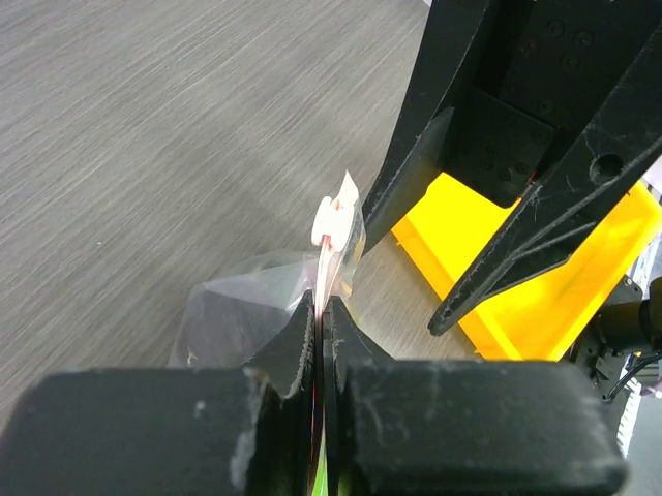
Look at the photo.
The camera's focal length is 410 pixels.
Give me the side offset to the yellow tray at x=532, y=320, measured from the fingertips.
Taken left-right from the claw, the yellow tray at x=532, y=320 is located 25 centimeters right.

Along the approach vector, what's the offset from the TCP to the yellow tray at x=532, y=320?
The along-axis distance from the fingertips to the yellow tray at x=532, y=320 works out to 17 centimeters.

